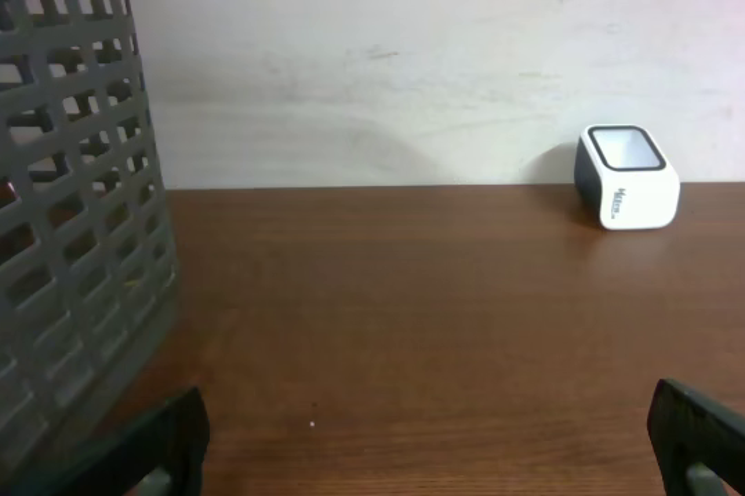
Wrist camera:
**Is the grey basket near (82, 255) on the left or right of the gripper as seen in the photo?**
left

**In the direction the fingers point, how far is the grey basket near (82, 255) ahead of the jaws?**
15.6 centimetres

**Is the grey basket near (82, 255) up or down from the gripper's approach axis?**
down

